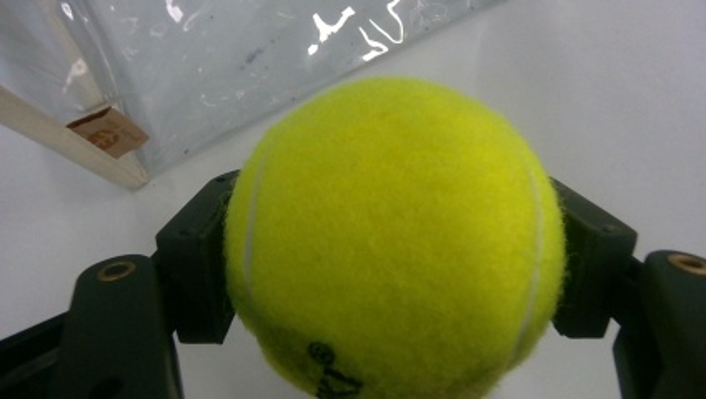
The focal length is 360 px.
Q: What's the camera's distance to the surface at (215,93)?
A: ~19.6 cm
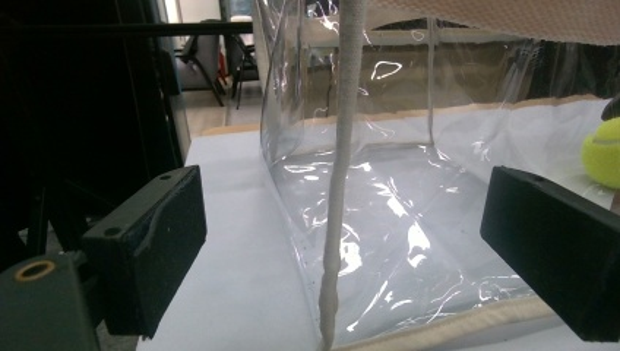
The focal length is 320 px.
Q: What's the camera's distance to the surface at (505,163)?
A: ~35.9 cm
